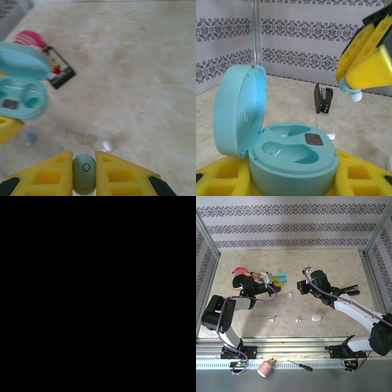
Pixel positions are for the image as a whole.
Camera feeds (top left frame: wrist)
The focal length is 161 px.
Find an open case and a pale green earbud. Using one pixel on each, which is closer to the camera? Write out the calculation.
Open case: pixel (15, 97), depth ≈ 14.1 cm
Pale green earbud: pixel (84, 177), depth ≈ 8.2 cm
Compare the depths: 8.2 < 14.1
Closer to the camera: pale green earbud
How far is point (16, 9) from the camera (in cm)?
69.3
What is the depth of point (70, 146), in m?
0.32
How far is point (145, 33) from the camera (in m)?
0.40
